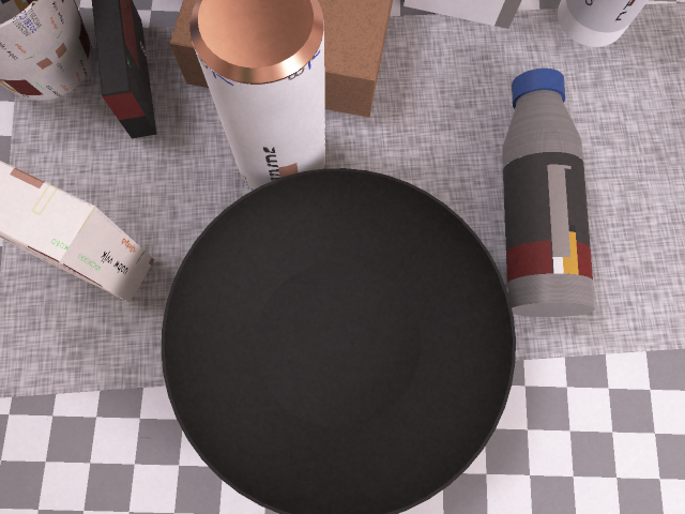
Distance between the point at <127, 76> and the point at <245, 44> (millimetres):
120 mm
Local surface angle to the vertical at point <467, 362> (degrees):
52 degrees
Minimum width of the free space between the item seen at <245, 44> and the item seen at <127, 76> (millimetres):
53 mm
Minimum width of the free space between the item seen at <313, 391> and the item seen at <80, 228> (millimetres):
30 mm
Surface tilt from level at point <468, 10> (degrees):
90 degrees
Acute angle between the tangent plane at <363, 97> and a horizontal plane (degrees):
90 degrees
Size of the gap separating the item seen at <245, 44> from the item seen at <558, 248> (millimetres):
103 mm
